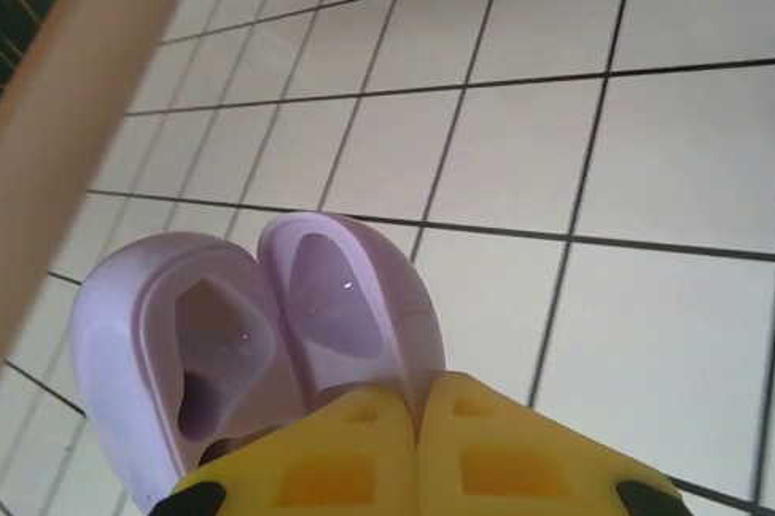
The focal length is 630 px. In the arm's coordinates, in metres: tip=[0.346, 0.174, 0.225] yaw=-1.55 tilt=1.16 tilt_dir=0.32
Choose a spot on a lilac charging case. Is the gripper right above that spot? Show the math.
Lilac charging case: pixel (207, 347)
Going straight down, the gripper lands at: (417, 415)
Gap right in the picture ≈ -0.014 m
Gap up in the picture ≈ 0.005 m
Picture right, in the arm's axes = (cos(yaw), sin(yaw)) = (cos(-1.55), sin(-1.55)) = (0.021, -1.000)
Picture up, in the arm's axes = (-sin(yaw), cos(yaw)) = (1.000, 0.021)
Move = gap right · picture right + gap up · picture up = -0.014 · (0.021, -1.000) + 0.005 · (1.000, 0.021) = (0.005, 0.014) m
Target = tip + move = (0.346, 0.174) + (0.005, 0.014) = (0.351, 0.188) m
Distance to move = √(0.005² + 0.014²) = 0.015 m
Lined up (within 0.02 m)? 0.015 < 0.02, so yes
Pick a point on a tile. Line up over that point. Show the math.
Tile: pixel (661, 335)
Going straight down, the gripper lands at: (417, 415)
Gap right in the picture ≈ -0.010 m (as if seen from straight overhead; perspective puts the point's pixel right of the landing spot)
Gap up in the picture ≈ 0.079 m
Picture right, in the arm's axes = (cos(yaw), sin(yaw)) = (cos(-1.55), sin(-1.55)) = (0.021, -1.000)
Picture up, in the arm's axes = (-sin(yaw), cos(yaw)) = (1.000, 0.021)
Move = gap right · picture right + gap up · picture up = -0.010 · (0.021, -1.000) + 0.079 · (1.000, 0.021) = (0.079, 0.012) m
Target = tip + move = (0.346, 0.174) + (0.079, 0.012) = (0.425, 0.186) m
Distance to move = √(0.079² + 0.012²) = 0.080 m
Lined up before moving (within 0.02 m)? 0.080 ≥ 0.02, so no
